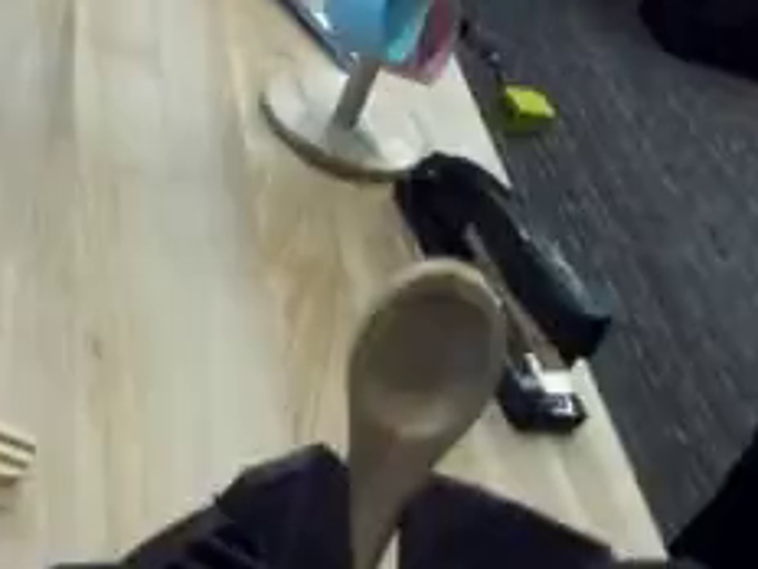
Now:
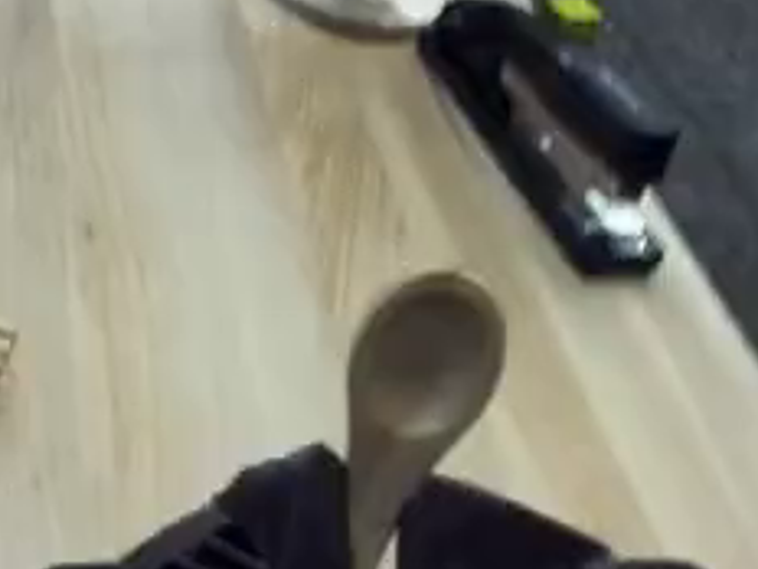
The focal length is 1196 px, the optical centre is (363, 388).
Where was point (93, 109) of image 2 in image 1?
[107, 229]
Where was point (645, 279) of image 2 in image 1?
[567, 435]
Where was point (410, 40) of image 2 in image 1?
[388, 185]
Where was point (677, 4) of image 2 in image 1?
[626, 110]
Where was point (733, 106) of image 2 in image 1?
[666, 215]
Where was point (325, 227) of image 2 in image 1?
[299, 363]
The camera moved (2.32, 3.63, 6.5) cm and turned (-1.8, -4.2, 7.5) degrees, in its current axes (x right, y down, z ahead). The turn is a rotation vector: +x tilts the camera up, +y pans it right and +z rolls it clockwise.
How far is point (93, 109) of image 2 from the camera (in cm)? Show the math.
Match in image 1: (107, 229)
Lens distortion: small
Without the rotation = (107, 229) rotated by (1.8, 4.2, -7.5) degrees = (176, 222)
Parallax in y = 222 - 109 = 113 px
Pixels from centre = 222 - 388 = -166 px
Depth = (focal length · move down - pixels from centre · move ahead) / parallax = (1196 · 3.63 - (-166) · 6.5) / 113 = (4341.48 - (-1079)) / 113 = 5420.48 / 113 = 48.0 cm
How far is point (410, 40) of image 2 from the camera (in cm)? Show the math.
Match in image 1: (388, 185)
Lens distortion: small
Without the rotation = (388, 185) rotated by (1.8, 4.2, -7.5) degrees = (447, 138)
Parallax in y = 138 - 40 = 98 px
Pixels from centre = 138 - 388 = -250 px
Depth = (focal length · move down - pixels from centre · move ahead) / parallax = (1196 · 3.63 - (-250) · 6.5) / 98 = (4341.48 - (-1625)) / 98 = 5966.48 / 98 = 60.9 cm
